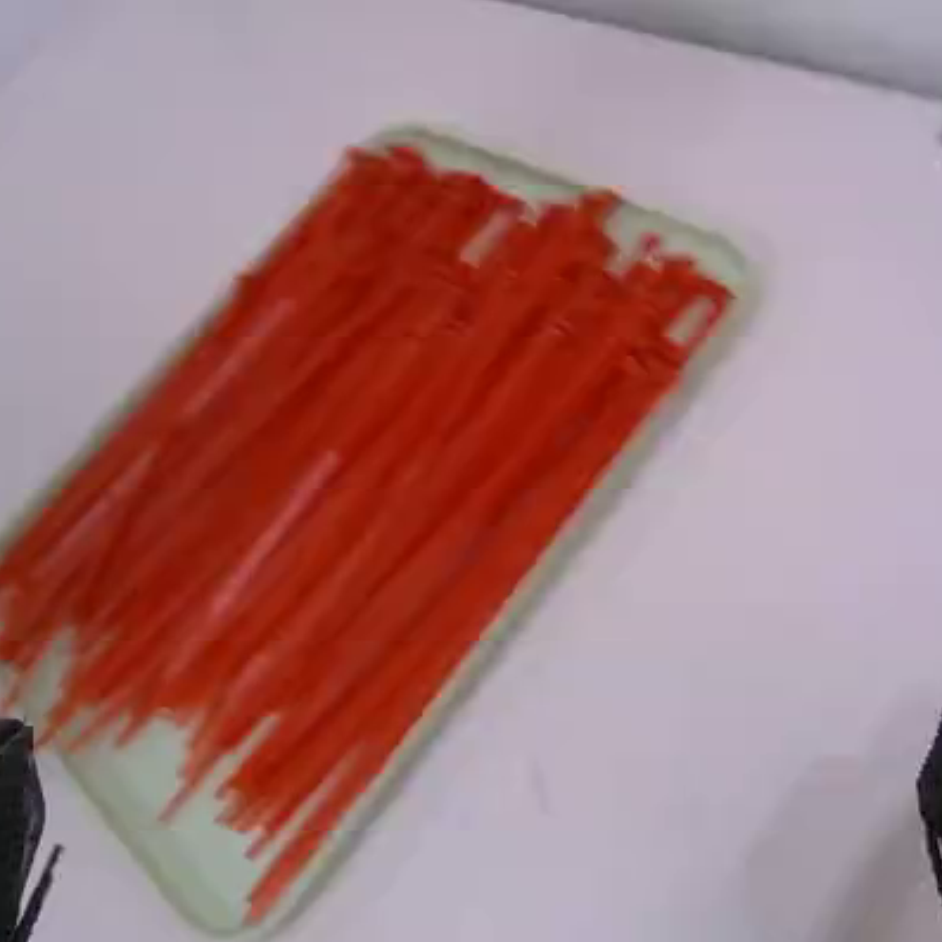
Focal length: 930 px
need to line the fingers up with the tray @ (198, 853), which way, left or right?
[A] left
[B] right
A
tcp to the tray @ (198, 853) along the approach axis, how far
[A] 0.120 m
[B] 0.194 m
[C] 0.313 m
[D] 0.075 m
B
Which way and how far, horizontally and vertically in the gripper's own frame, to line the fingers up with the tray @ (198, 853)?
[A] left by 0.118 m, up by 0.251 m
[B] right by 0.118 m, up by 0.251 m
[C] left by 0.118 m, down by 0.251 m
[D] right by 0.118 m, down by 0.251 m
C
